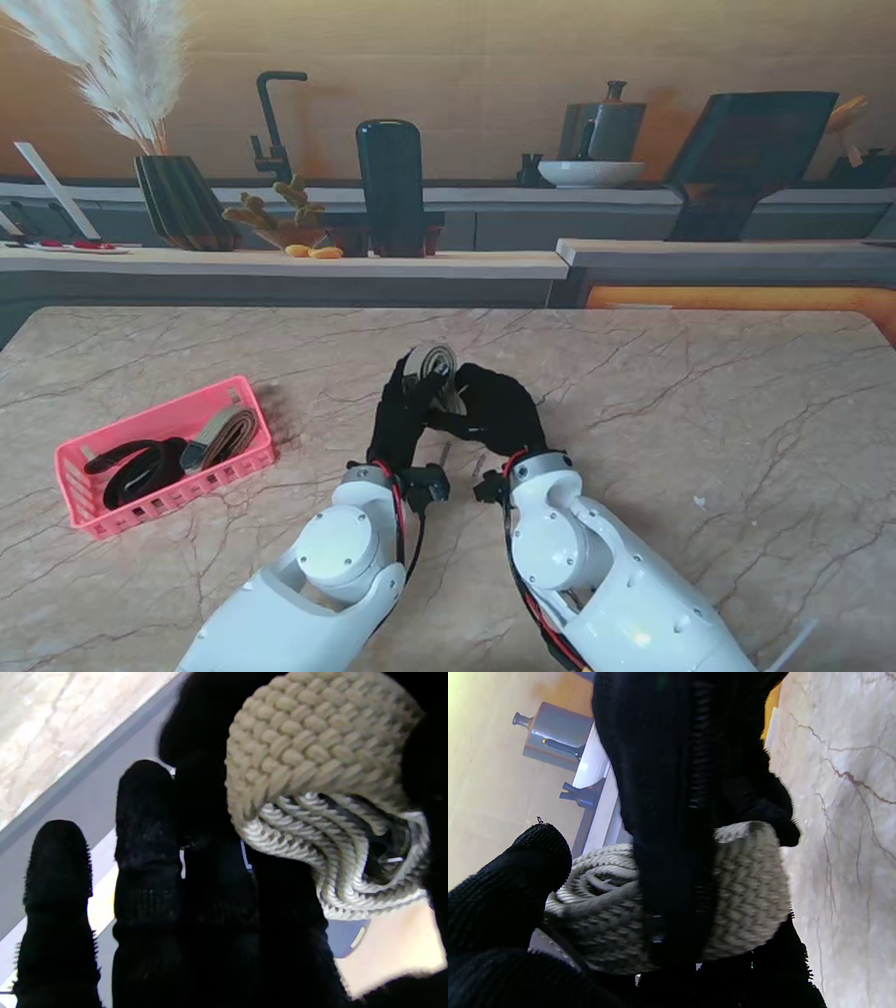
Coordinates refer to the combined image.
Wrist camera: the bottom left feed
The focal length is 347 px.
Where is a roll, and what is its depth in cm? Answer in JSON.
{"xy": [320, 745], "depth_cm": 7.5}
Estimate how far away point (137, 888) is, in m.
0.104
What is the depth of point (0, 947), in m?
0.350
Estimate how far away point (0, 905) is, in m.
0.360
